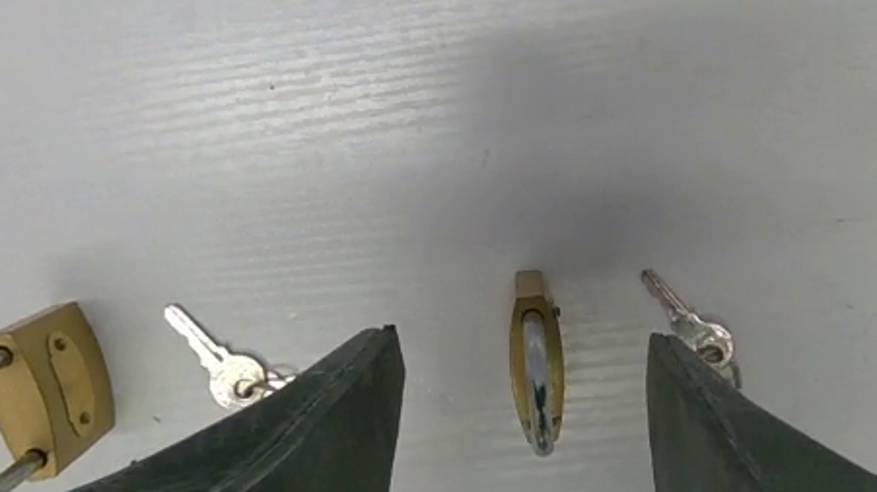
- Would the gripper have to move left to line up with the brass padlock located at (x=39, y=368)? Answer yes or no.
= yes
- Would the fingertips end up beyond the brass padlock if the gripper moved forward exactly 4.6 centimeters? Answer yes or no.
= yes
